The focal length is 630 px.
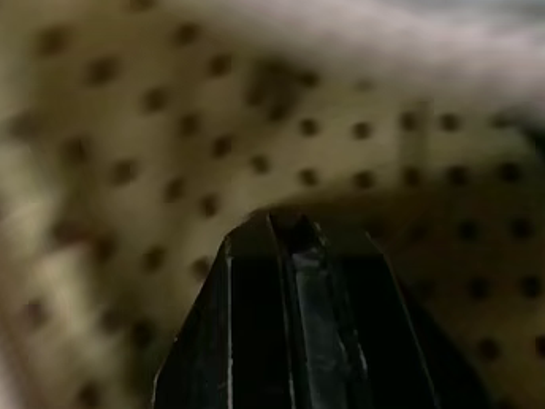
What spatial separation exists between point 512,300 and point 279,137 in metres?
0.04

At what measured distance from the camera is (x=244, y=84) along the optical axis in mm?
95

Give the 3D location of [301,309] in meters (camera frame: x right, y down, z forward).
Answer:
(0.003, 0.011, 0.068)

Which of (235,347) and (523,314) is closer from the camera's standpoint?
(235,347)

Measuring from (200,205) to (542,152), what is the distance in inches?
2.05

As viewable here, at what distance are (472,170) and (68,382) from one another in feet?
0.22

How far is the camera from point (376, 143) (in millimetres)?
101

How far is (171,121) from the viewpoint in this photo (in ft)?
0.29

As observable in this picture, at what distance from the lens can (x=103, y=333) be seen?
83mm

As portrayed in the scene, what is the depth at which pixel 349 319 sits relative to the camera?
0.07 metres

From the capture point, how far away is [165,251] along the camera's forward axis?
9.0cm

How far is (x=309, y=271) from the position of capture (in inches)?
2.89

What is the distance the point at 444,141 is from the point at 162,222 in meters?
0.04

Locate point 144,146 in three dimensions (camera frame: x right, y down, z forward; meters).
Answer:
(-0.018, -0.008, 0.087)

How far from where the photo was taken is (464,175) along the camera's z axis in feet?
0.33

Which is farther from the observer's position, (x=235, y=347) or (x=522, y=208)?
(x=522, y=208)

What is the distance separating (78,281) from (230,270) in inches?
0.91

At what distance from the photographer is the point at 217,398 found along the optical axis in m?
0.06

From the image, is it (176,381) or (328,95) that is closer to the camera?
(176,381)

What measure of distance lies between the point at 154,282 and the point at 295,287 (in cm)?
2.6

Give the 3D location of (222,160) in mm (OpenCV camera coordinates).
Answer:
(-8, -7, 97)
